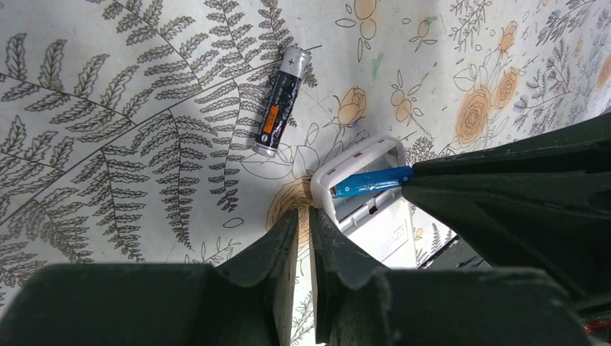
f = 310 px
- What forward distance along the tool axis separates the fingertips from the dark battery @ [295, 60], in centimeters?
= 2.4
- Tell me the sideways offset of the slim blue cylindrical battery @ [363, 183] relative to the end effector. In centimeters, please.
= right by 2.9
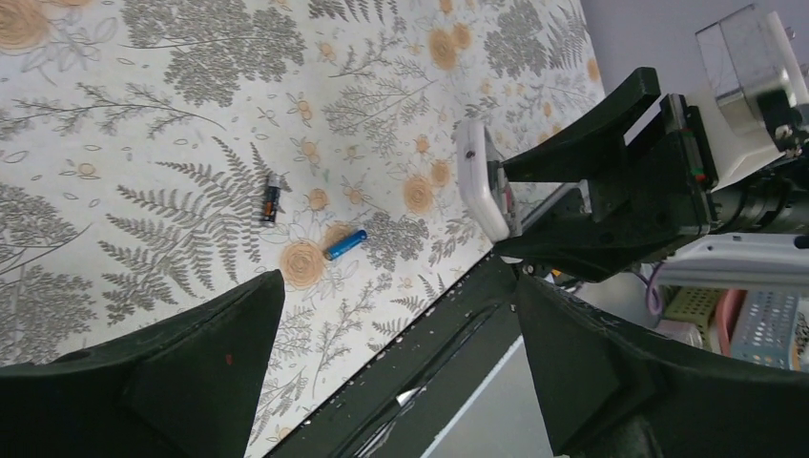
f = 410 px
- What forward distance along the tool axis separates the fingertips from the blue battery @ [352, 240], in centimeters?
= 15.0
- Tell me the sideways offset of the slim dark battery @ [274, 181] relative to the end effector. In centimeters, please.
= left by 10.5
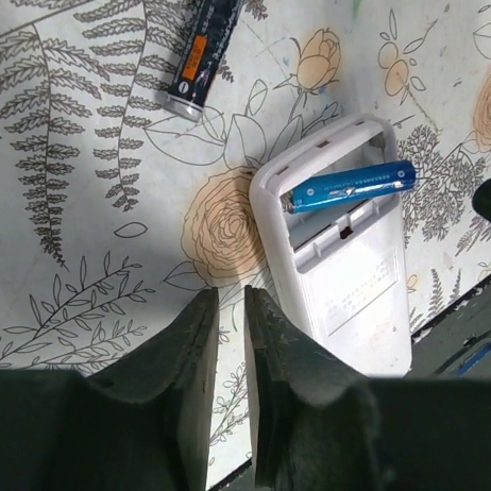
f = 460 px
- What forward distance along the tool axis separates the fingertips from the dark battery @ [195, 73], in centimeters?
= 2.0
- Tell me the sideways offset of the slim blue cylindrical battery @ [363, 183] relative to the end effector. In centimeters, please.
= right by 4.2
